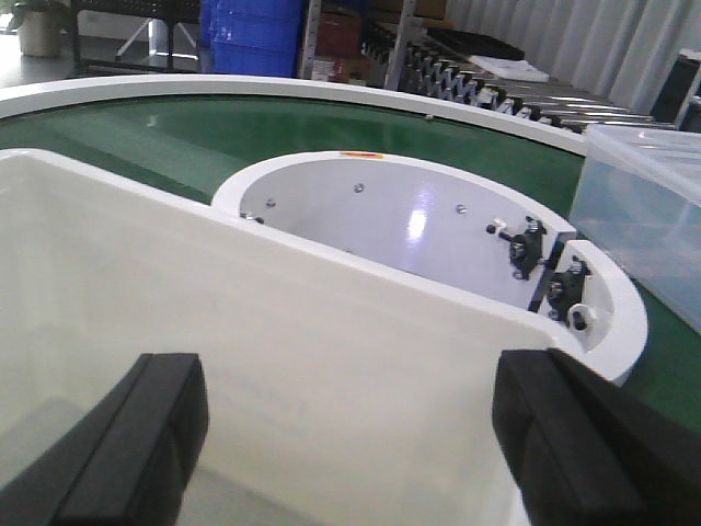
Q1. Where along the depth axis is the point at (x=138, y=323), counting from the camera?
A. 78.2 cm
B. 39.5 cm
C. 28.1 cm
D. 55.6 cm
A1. B.

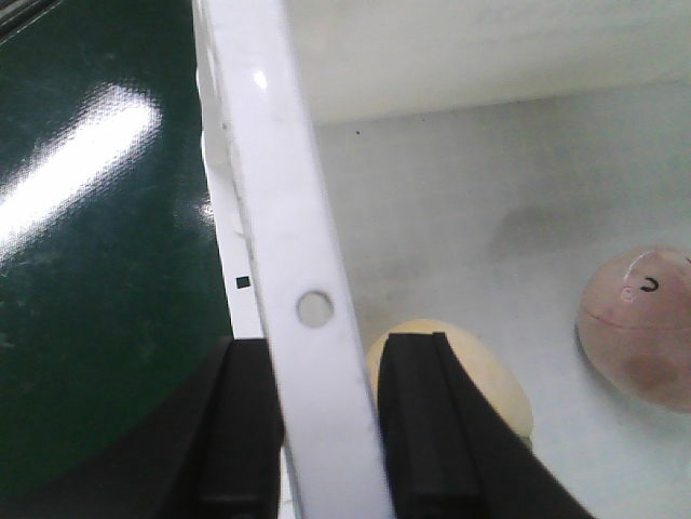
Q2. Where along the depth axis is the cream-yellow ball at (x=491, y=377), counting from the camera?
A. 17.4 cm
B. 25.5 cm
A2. B.

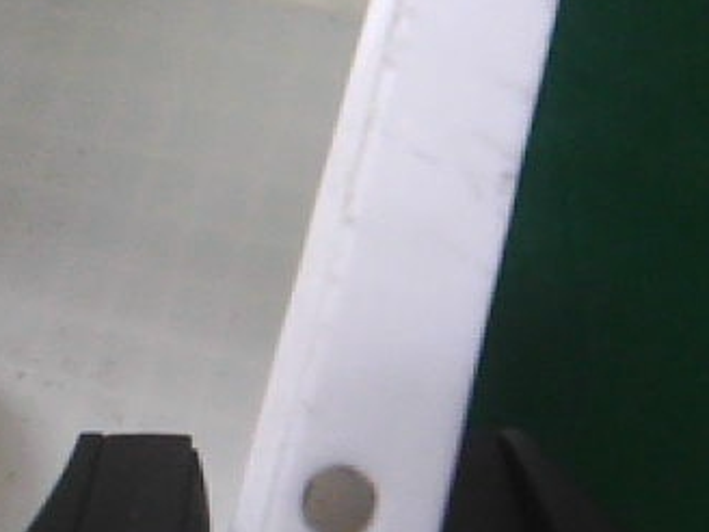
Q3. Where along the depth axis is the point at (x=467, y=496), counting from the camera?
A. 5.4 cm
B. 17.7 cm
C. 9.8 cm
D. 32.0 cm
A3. C.

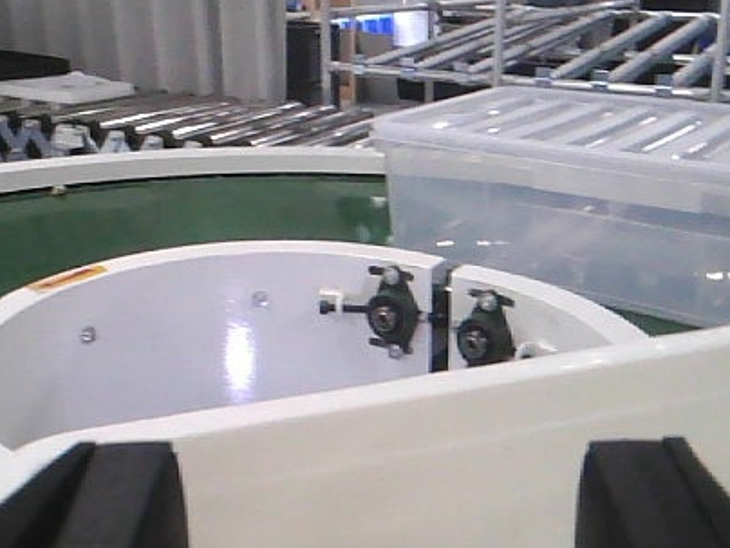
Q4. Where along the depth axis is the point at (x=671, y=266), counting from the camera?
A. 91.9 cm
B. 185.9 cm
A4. A.

